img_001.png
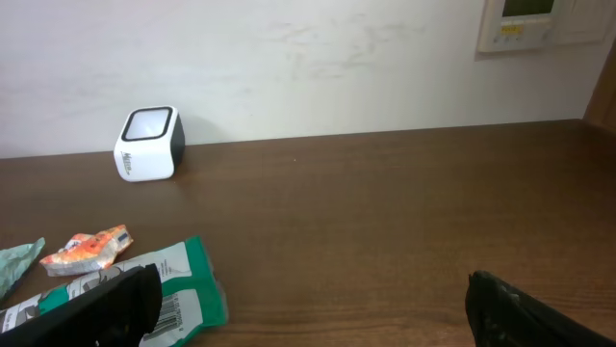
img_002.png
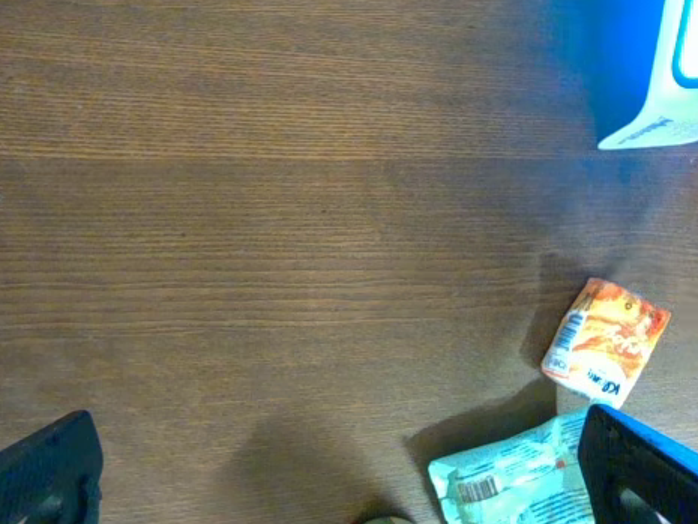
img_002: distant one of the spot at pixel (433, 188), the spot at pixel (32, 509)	the spot at pixel (433, 188)
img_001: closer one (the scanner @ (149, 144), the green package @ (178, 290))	the green package
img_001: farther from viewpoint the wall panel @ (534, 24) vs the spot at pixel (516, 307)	the wall panel @ (534, 24)
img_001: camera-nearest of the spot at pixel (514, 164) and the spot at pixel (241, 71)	the spot at pixel (514, 164)
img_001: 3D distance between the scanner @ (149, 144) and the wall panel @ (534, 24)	66.3 cm
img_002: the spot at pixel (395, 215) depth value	31.9 cm
